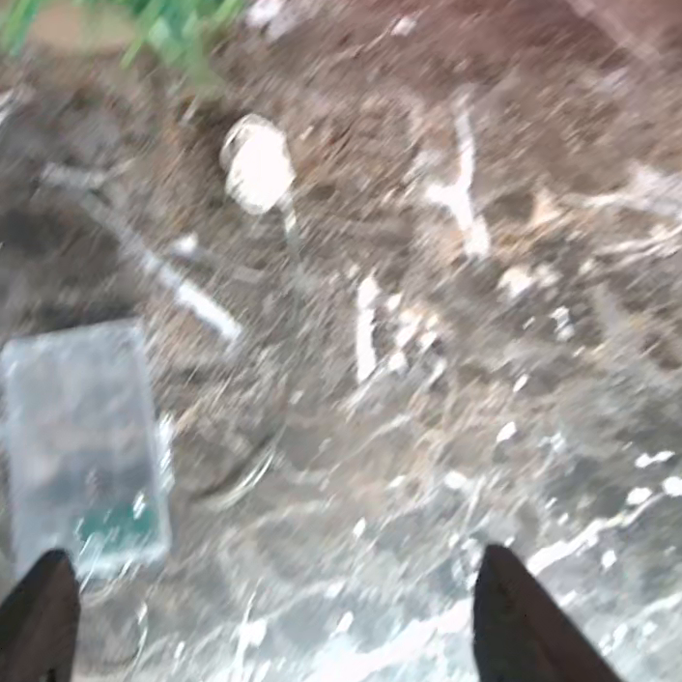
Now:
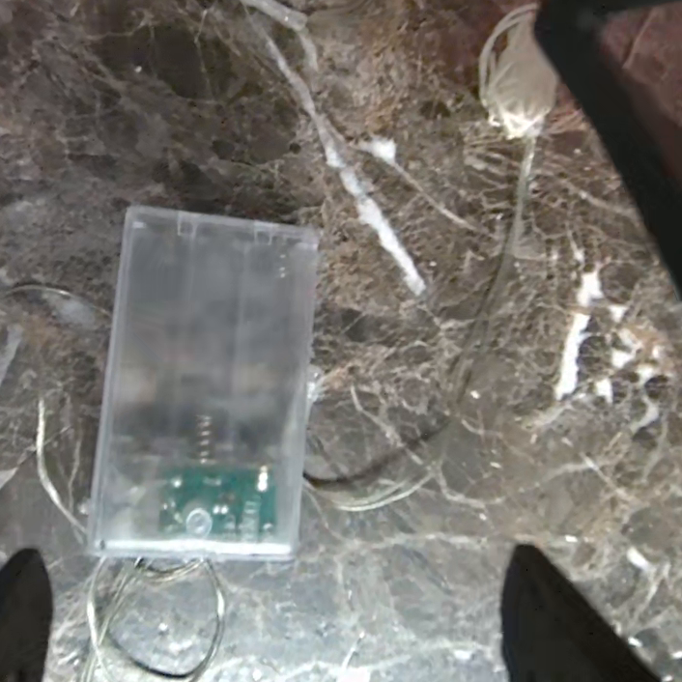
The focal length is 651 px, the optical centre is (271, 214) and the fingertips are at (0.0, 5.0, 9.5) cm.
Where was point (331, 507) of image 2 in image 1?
[207, 511]
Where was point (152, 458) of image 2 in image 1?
[60, 515]
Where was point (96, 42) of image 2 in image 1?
out of view
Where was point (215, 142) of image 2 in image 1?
[64, 280]
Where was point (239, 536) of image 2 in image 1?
[122, 551]
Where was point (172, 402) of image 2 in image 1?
[71, 471]
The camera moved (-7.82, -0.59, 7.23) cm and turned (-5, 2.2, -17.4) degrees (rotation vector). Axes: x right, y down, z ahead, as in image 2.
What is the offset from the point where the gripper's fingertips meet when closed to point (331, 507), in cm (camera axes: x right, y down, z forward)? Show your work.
In image 1: (207, 511)
Lens distortion: small
With the camera's turn undone = (207, 511) rotated by (5, -2.2, 17.4) degrees = (109, 412)
Shift in x = 109 - 331 = -222 px
Pixels from centre = 109 - 271 = -162 px
Depth = (focal length * move right - pixels from centre * move ahead) / shift = (651 * (-7.82) - (-162) * 7.23) / (-222) = (-5090.82 - (-1171.26)) / (-222) = -3919.56 / (-222) = 17.7 cm
Right of the camera: about 1.6 cm
Down from the camera: about 7.5 cm
Offset = (right, down, depth) - fingertips = (1.6, 7.5, 17.7) - (0.0, 5.0, 9.5) = (1.6, 2.5, 8.2) cm
Would closing now pinch that exact spot? no
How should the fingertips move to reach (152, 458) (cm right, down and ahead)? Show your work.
In image 1: (60, 515)
Lens distortion: small
With the camera's turn undone = (60, 515) rotated by (5, -2.2, 17.4) degrees = (-32, 375)
Shift in x = -32 - 152 = -184 px
Pixels from centre = -32 - 271 = -303 px
Depth = (focal length * move right - pixels from centre * move ahead) / shift = (651 * (-7.82) - (-303) * 7.23) / (-184) = (-5090.82 - (-2190.69)) / (-184) = -2900.13 / (-184) = 15.8 cm
Right of the camera: about -2.9 cm
Down from the camera: about 5.6 cm
Offset = (right, down, depth) - fingertips = (-2.9, 5.6, 15.8) - (0.0, 5.0, 9.5) = (-2.9, 0.6, 6.3) cm
Would closing now pinch that exact spot? no
